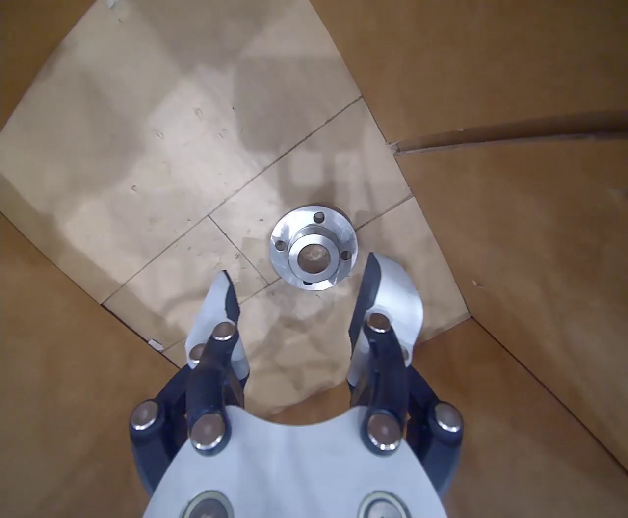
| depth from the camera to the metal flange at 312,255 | 0.147 m |
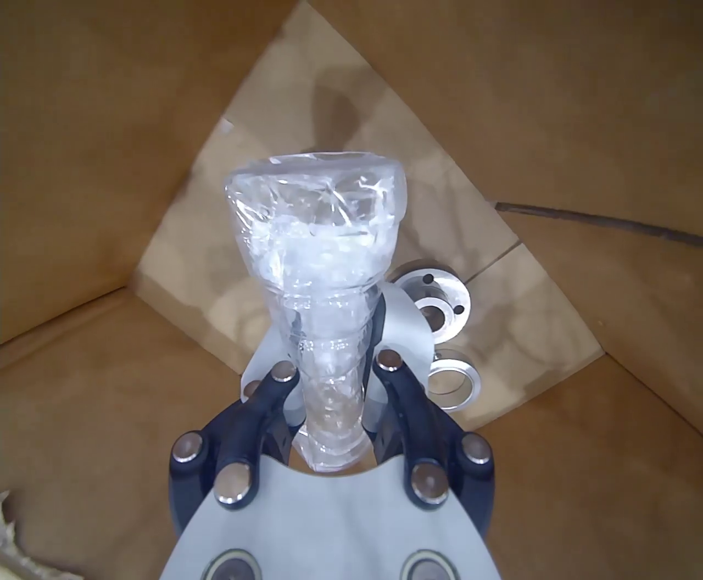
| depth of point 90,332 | 0.162 m |
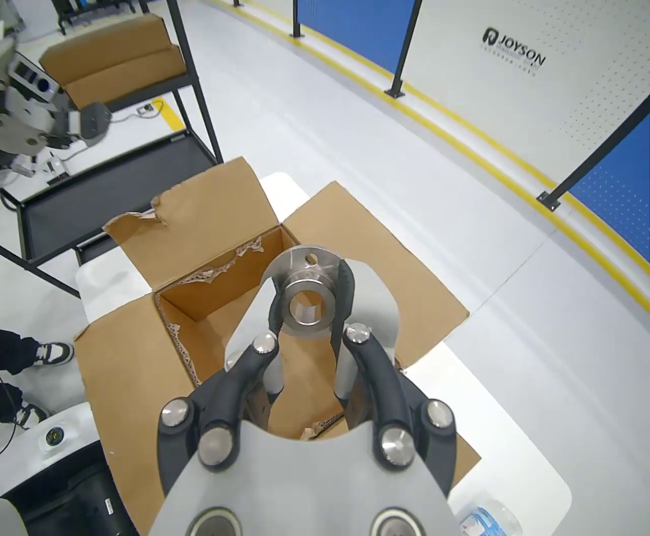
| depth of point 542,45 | 1.196 m |
